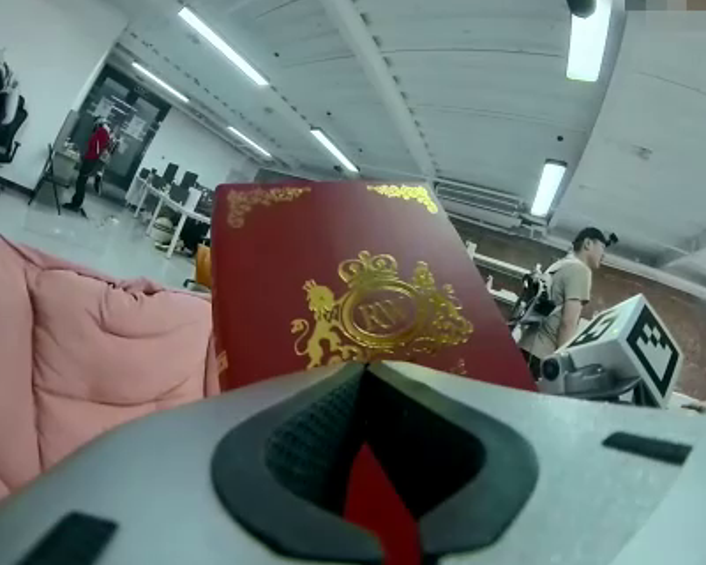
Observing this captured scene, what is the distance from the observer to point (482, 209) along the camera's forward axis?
12.081 ft

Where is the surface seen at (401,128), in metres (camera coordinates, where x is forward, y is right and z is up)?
(2.748, 0.567, 1.797)

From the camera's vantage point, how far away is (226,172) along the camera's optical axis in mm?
4748

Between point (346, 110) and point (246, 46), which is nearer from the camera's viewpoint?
point (246, 46)

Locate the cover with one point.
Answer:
(350, 302)

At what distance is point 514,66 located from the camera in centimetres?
140.7

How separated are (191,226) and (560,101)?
4.68m

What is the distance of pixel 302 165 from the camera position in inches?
192.78

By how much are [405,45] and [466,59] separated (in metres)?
0.54

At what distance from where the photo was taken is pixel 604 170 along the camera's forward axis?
191.0 cm

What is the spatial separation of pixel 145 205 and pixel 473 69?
5668 mm

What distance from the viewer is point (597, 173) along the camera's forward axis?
201.4cm

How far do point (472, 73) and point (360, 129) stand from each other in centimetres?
204.1

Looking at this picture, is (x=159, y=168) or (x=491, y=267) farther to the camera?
(x=159, y=168)

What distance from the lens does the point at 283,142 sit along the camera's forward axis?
187.26 inches

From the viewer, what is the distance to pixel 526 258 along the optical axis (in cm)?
362.6

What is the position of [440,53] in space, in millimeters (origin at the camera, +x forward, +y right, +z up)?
(1609, 709, 1830)

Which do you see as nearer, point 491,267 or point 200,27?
point 200,27
